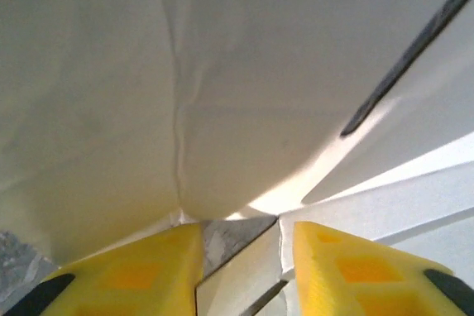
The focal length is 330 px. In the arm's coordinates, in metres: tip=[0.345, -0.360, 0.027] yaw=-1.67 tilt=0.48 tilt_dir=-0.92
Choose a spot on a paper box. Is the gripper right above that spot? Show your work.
Paper box: at (263, 42)
Where the gripper would land: (238, 230)
Gap right in the picture ~ 0.007 m
Gap up in the picture ~ 0.056 m
Picture right, in the arm's axes = (cos(yaw), sin(yaw)) = (cos(-1.67), sin(-1.67)) = (-0.099, -0.995)
Picture up, in the arm's axes = (-sin(yaw), cos(yaw)) = (0.995, -0.099)
Move = gap right * picture right + gap up * picture up = 0.007 * (-0.099, -0.995) + 0.056 * (0.995, -0.099) = (0.055, -0.013) m
Goal = tip + move = (0.345, -0.360) + (0.055, -0.013) = (0.400, -0.373) m
Length of the move = sqrt(0.055**2 + (-0.013)**2) = 0.057 m
Lined up (within 0.02 m)? 0.057 >= 0.02, so no
